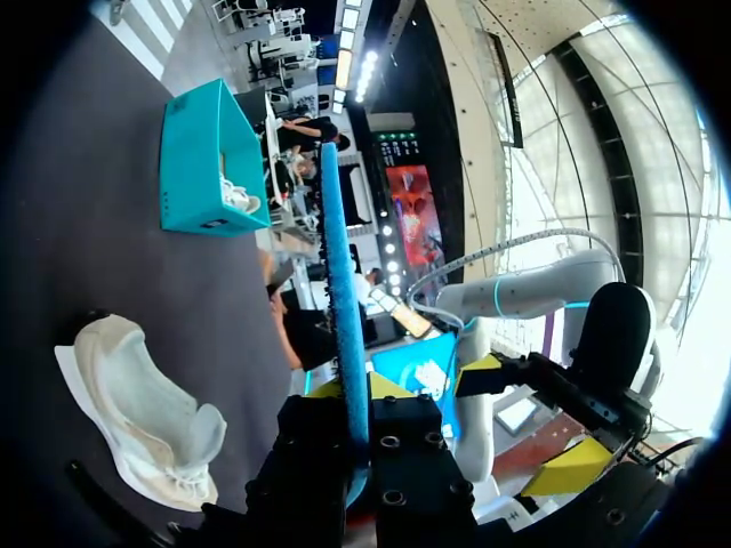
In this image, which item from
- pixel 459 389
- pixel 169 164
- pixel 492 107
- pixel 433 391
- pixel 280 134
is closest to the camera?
pixel 459 389

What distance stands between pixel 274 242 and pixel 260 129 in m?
1.286

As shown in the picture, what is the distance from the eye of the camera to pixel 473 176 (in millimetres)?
4918

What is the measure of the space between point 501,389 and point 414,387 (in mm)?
1608

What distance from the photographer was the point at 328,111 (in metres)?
5.777

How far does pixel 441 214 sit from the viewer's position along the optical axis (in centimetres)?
613.9

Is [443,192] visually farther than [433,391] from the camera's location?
Yes

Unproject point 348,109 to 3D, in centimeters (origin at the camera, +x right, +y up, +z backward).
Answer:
(-41.5, 498.3, -577.4)

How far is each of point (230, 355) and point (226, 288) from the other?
18.5cm

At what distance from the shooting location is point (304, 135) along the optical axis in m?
2.666

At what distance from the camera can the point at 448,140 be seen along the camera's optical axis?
207.01 inches

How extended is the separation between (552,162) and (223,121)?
578.7cm

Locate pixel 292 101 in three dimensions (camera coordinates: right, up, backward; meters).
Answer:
(-1.790, 4.561, -4.739)

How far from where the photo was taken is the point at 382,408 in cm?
7.9

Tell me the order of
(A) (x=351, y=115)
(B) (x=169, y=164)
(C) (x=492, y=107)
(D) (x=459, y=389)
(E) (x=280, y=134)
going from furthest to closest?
(A) (x=351, y=115) → (C) (x=492, y=107) → (E) (x=280, y=134) → (B) (x=169, y=164) → (D) (x=459, y=389)

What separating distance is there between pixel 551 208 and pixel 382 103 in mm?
5266

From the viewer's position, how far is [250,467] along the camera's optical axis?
15.18 inches

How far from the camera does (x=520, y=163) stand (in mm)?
4279

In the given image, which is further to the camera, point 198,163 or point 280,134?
point 280,134

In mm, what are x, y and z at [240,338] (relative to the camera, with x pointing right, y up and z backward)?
(-342, -164, -600)

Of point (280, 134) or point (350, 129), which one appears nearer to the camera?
point (280, 134)

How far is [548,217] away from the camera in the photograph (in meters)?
4.052

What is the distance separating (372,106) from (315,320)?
672.4 centimetres
